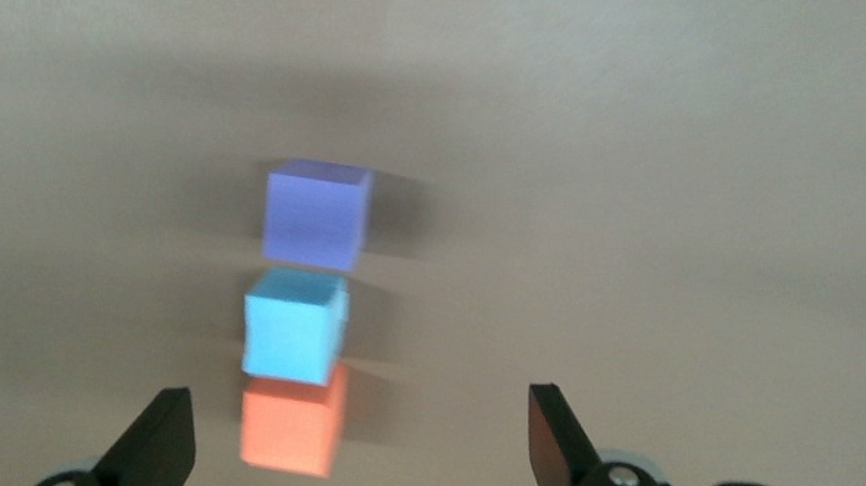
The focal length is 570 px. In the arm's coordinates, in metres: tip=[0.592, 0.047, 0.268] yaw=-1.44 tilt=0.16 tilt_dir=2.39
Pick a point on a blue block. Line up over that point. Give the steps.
Blue block: pixel (296, 307)
Spot straight below the gripper: (424, 193)
Offset right in the picture: about -0.085 m
Offset up in the picture: about -0.070 m
Picture right, in the arm's axes = (cos(yaw), sin(yaw)) = (cos(-1.44), sin(-1.44)) = (0.130, -0.991)
Picture up, in the arm's axes = (-sin(yaw), cos(yaw)) = (0.991, 0.130)
Move = offset right * picture right + offset up * picture up = -0.085 * (0.130, -0.991) + (-0.070) * (0.991, 0.130) = (-0.080, 0.075) m
New position = tip + move = (0.592, 0.047) + (-0.080, 0.075) = (0.512, 0.122) m
Distance to move = sqrt((-0.080)^2 + 0.075^2) = 0.110 m
Lined up to begin with (within 0.02 m)? 0.110 >= 0.02, so no
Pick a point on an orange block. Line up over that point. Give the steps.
Orange block: pixel (293, 420)
Spot straight below the gripper: (424, 193)
Offset right in the picture: about -0.092 m
Offset up in the picture: about -0.157 m
Picture right, in the arm's axes = (cos(yaw), sin(yaw)) = (cos(-1.44), sin(-1.44)) = (0.130, -0.991)
Picture up, in the arm's axes = (-sin(yaw), cos(yaw)) = (0.991, 0.130)
Move = offset right * picture right + offset up * picture up = -0.092 * (0.130, -0.991) + (-0.157) * (0.991, 0.130) = (-0.168, 0.071) m
New position = tip + move = (0.592, 0.047) + (-0.168, 0.071) = (0.424, 0.118) m
Distance to move = sqrt((-0.168)^2 + 0.071^2) = 0.182 m
Lined up to begin with (within 0.02 m)? 0.182 >= 0.02, so no
